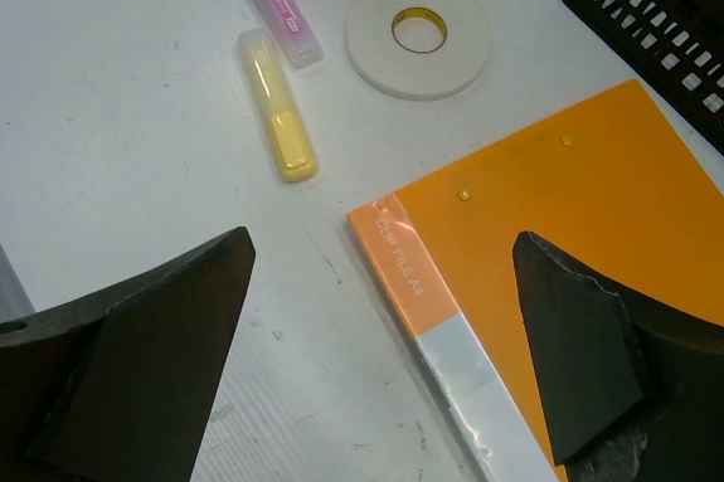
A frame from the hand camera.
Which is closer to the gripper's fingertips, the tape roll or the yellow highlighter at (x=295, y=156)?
yellow highlighter
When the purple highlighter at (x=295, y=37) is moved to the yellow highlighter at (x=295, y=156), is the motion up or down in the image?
down
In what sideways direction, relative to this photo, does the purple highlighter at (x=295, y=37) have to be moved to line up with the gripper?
right
